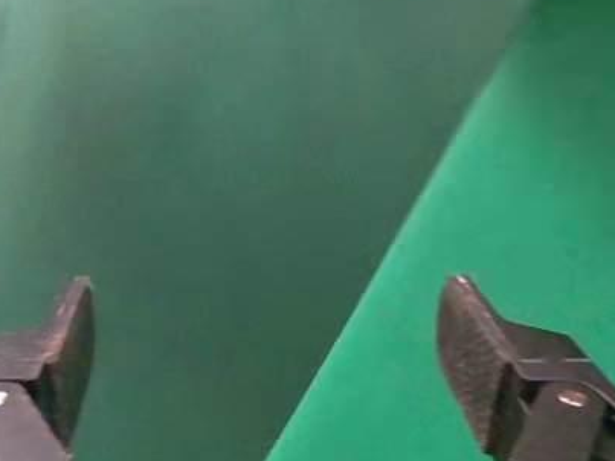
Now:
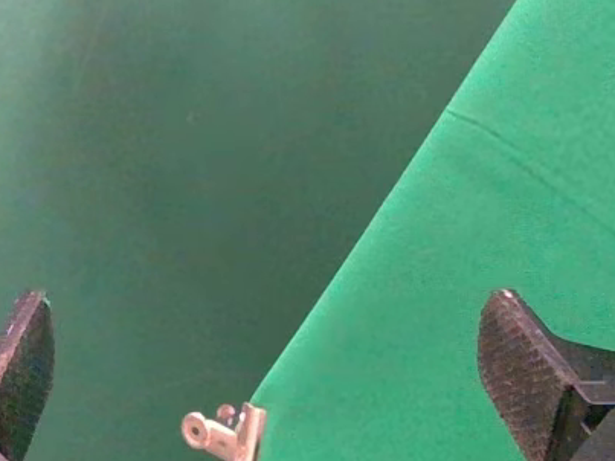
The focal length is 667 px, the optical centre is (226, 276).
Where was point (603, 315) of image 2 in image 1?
hidden
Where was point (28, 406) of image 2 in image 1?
on the gripper
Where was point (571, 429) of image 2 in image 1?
on the gripper
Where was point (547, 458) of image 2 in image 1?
on the gripper
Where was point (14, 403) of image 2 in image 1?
on the gripper
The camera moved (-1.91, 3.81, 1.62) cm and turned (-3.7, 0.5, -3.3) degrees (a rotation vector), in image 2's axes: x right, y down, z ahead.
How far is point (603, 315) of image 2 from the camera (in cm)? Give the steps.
Same point in image 1: hidden, so can't triangulate
Depth by eye: about 28.4 cm
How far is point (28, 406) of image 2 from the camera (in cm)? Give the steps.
Same point in image 1: it moves with the camera, so can't triangulate
Depth by eye: about 13.7 cm
